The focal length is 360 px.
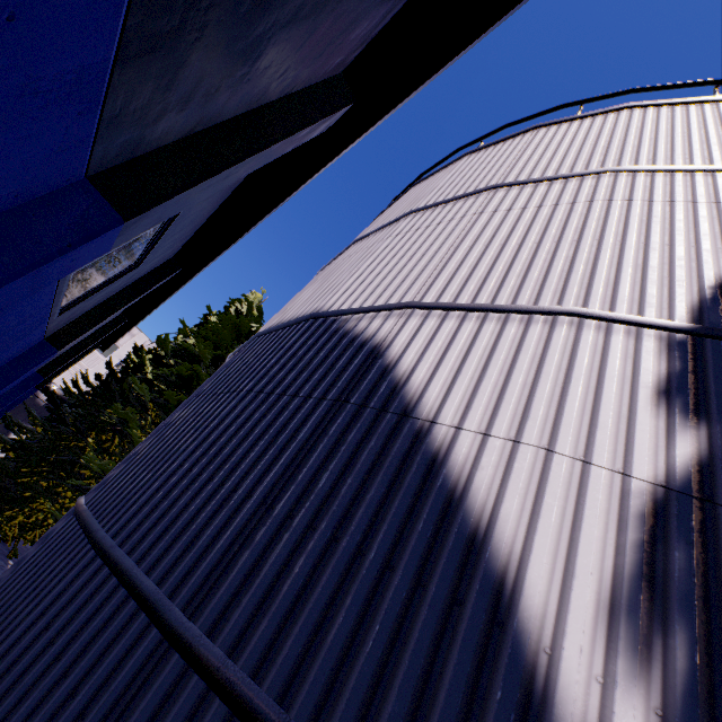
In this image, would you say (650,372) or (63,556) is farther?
(63,556)

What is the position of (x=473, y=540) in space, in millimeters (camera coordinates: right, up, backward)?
(581, -932, -1870)

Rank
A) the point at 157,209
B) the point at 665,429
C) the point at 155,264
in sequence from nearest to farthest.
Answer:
the point at 665,429 < the point at 157,209 < the point at 155,264

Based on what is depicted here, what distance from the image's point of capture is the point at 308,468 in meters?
2.56

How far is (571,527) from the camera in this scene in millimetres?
1812

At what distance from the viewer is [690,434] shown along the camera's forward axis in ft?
6.68

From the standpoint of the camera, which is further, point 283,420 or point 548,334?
point 283,420

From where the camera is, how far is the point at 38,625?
2.52 m

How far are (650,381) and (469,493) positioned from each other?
1.42 meters

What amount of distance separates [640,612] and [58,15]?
13.2ft

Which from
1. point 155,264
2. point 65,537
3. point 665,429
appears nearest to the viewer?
point 665,429

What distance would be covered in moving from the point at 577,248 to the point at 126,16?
3951 millimetres

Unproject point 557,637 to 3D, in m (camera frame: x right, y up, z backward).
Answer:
(0.83, -1.17, -1.52)

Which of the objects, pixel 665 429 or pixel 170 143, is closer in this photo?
pixel 665 429

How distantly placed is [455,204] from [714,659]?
564 centimetres

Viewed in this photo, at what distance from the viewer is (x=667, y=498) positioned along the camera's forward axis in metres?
1.83

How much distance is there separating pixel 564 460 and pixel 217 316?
18.4 m

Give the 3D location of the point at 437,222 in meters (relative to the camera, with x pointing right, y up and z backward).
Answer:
(1.14, 2.08, -5.42)

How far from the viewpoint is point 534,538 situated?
71.1 inches

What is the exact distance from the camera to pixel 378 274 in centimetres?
484

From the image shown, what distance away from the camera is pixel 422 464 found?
7.55 ft

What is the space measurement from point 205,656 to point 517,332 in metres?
2.91

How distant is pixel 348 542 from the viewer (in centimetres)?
207
